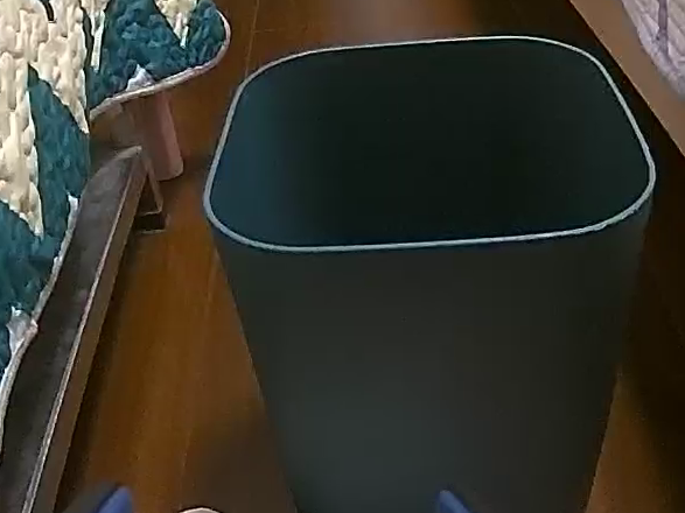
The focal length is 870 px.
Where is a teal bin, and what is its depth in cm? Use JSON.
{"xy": [424, 217], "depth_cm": 59.4}
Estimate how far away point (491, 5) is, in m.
1.301
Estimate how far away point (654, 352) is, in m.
0.674
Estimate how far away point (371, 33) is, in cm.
127.0
